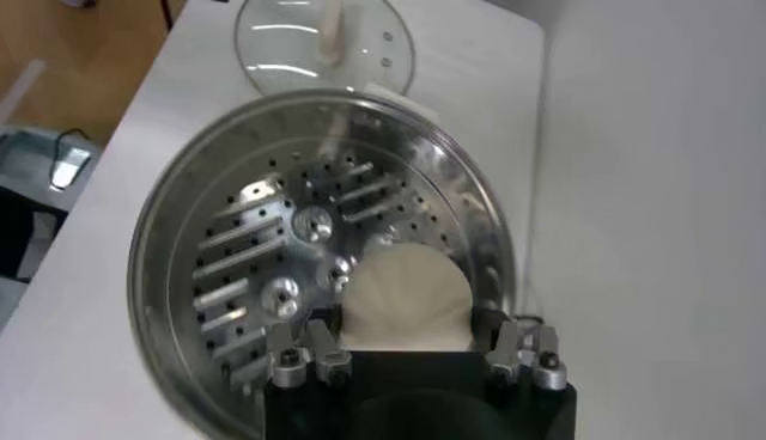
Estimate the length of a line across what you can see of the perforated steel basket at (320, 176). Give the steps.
Real size ~ 28.9 cm
Edge pixels: (135, 329), (470, 161)
Size in pixels = sqrt((470 - 135)**2 + (329 - 161)**2) = 375 px
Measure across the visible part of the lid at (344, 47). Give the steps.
Real size ~ 27.8 cm
Edge pixels: (236, 47), (412, 47)
Size in pixels = 412 - 236 = 176 px
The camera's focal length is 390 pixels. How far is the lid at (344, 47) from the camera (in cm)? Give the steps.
Depth = focal length * real size / size in pixels = 390 * 27.8 / 176 = 61.6 cm
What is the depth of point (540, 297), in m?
0.553
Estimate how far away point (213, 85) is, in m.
0.559
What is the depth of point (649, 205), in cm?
40.6
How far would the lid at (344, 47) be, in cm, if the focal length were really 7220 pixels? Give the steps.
Depth = focal length * real size / size in pixels = 7220 * 27.8 / 176 = 1140.4 cm
